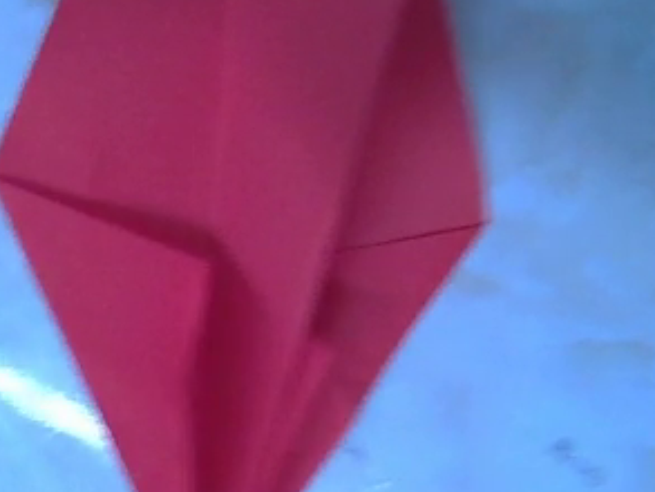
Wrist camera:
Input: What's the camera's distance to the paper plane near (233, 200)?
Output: Approx. 20.4 centimetres.
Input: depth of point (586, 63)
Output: Approx. 19.8 centimetres.
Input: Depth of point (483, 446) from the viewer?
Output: Approx. 21.0 centimetres.
